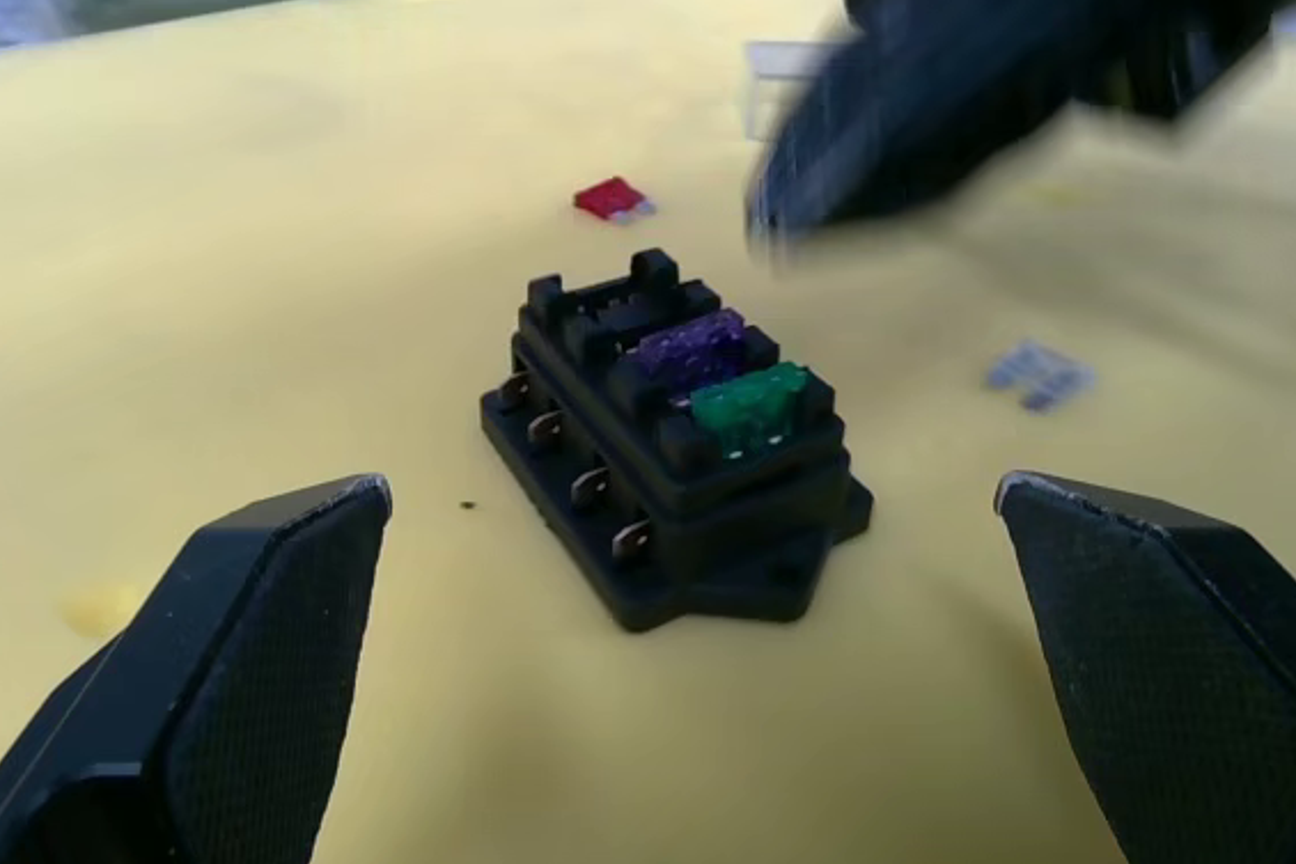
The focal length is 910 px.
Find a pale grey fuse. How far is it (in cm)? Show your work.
Pixel: (1037, 367)
Edges: (999, 359), (1073, 396)
Apparent span = √((1073 - 999)² + (396 - 359)²) = 83 px
True span ≈ 1.8 cm
Distance from the camera = focal length × true span / apparent span = 910 × 1.8 / 83 = 19.7 cm
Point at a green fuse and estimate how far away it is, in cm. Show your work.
Pixel: (751, 404)
Edges: (749, 375), (772, 444)
Apparent span = √((772 - 749)² + (444 - 375)²) = 73 px
True span ≈ 1.2 cm
Distance from the camera = focal length × true span / apparent span = 910 × 1.2 / 73 = 15.0 cm
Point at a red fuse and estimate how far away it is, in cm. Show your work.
Pixel: (613, 198)
Edges: (580, 210), (640, 192)
Apparent span = √((640 - 580)² + (210 - 192)²) = 63 px
True span ≈ 1.9 cm
Distance from the camera = focal length × true span / apparent span = 910 × 1.9 / 63 = 27.4 cm
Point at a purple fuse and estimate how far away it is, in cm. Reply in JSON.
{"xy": [686, 349], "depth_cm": 15.7}
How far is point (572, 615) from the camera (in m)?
0.157
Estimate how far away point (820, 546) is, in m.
0.157
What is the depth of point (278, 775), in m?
0.070
